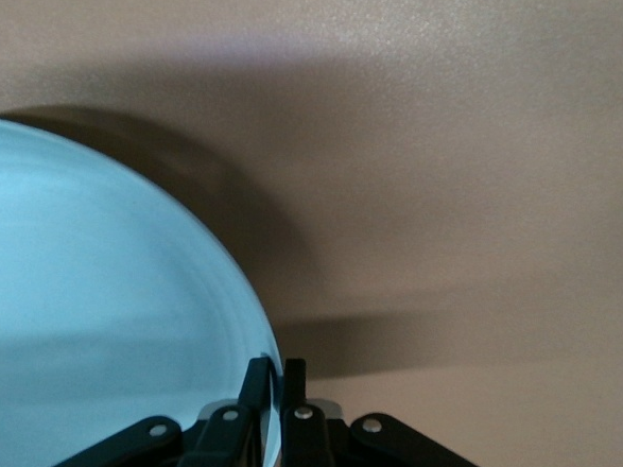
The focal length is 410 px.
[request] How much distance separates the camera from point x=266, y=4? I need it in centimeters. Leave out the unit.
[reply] 12.6
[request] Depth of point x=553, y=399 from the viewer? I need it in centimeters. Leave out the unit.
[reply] 18.2
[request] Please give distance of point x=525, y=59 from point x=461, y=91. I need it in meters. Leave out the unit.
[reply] 0.022
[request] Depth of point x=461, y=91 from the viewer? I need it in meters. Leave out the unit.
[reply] 0.136
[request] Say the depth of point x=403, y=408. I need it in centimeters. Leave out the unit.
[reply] 18.5
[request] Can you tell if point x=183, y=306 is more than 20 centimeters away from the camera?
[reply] no
